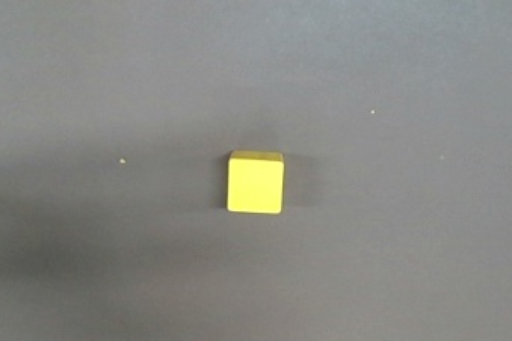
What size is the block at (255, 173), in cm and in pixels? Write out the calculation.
Physical size ≈ 5.6 cm
Opposite edges: (254, 211), (256, 151)
Size in the image = √((256 - 254)² + (211 - 151)²) = 60 px
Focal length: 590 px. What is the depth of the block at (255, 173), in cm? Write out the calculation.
Distance from the camera = focal length × physical size / size in the image = 590 × 5.6 / 60 = 55.1 cm
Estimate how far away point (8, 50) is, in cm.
55.0
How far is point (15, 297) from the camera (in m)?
0.624
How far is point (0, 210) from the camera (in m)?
0.597
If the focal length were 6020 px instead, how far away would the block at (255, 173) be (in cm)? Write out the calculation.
Distance from the camera = focal length × physical size / size in the image = 6020 × 5.6 / 60 = 561.9 cm
